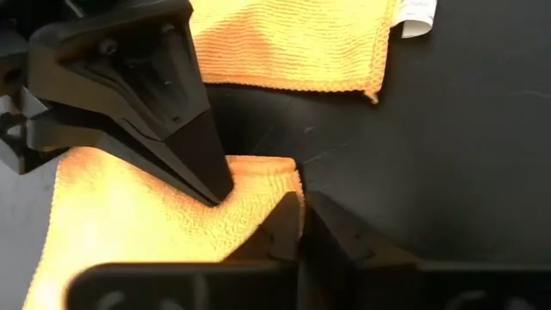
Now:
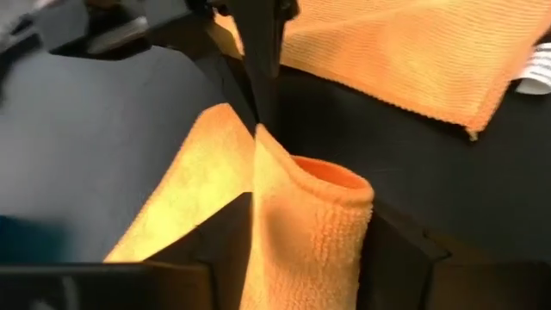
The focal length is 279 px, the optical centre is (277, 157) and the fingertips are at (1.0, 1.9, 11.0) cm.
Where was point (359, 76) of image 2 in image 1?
[247, 69]
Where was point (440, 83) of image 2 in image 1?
[328, 51]
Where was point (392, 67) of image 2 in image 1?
[276, 50]
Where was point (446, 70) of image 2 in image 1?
[330, 36]
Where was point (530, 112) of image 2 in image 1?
[420, 55]
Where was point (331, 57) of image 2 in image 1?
[213, 58]
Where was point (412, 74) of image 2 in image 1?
[298, 51]
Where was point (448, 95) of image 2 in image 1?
[339, 61]
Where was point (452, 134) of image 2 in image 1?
[354, 103]
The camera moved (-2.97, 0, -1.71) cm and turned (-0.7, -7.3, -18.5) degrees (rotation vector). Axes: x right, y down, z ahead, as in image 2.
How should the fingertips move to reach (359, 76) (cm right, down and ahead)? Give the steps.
Same point in image 1: (247, 69)
Lens distortion: small
Without the rotation = (247, 69) rotated by (0.7, 7.3, 18.5) degrees = (312, 66)
Shift in x = 312 - 359 = -47 px
Pixels from centre = 312 - 277 = 35 px
Depth = (focal length * move right - pixels from centre * move ahead) / shift = (279 * (-2.97) - 35 * (-1.71)) / (-47) = (-828.63 - (-59.85)) / (-47) = -768.78 / (-47) = 16.4 cm
Right of the camera = (x - centre x) * depth / focal length = (359 - 277) * 16.4 / 279 = 4.8 cm
Down from the camera = (y - centre y) * depth / focal length = (76 - 157) * 16.4 / 279 = -4.8 cm
Offset = (right, down, depth) - fingertips = (4.8, -4.8, 16.4) - (1.0, 1.9, 11.0) = (3.8, -6.7, 5.4) cm
Would closing now pinch that exact spot? no
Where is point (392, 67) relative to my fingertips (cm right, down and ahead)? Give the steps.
Same point in image 1: (276, 50)
Lens distortion: small
Without the rotation = (276, 50) rotated by (0.7, 7.3, 18.5) degrees = (347, 56)
Shift in x = 347 - 392 = -45 px
Pixels from centre = 347 - 277 = 70 px
Depth = (focal length * move right - pixels from centre * move ahead) / shift = (279 * (-2.97) - 70 * (-1.71)) / (-45) = (-828.63 - (-119.7)) / (-45) = -708.93 / (-45) = 15.8 cm
Right of the camera = (x - centre x) * depth / focal length = (392 - 277) * 15.8 / 279 = 6.5 cm
Down from the camera = (y - centre y) * depth / focal length = (67 - 157) * 15.8 / 279 = -5.1 cm
Offset = (right, down, depth) - fingertips = (6.5, -5.1, 15.8) - (1.0, 1.9, 11.0) = (5.5, -7.0, 4.8) cm
Would closing now pinch that exact spot? no
